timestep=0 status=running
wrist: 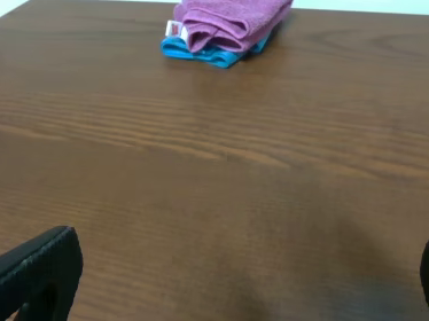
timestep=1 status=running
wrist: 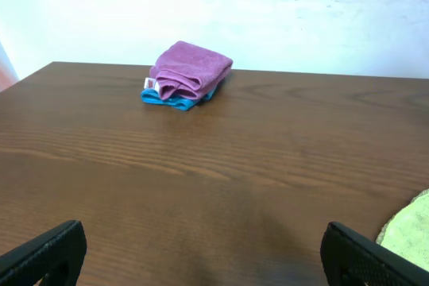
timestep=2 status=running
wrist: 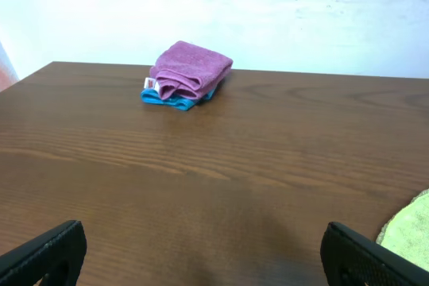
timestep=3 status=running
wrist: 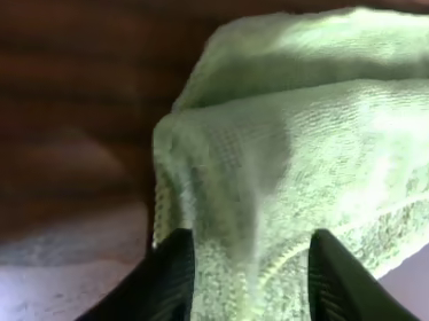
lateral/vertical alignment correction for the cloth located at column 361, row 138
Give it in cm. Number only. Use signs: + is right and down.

[4.1, -0.7]

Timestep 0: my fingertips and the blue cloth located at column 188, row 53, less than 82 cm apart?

Yes

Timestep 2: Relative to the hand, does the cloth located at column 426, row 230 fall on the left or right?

right

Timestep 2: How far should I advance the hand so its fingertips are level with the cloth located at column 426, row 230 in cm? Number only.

12.4

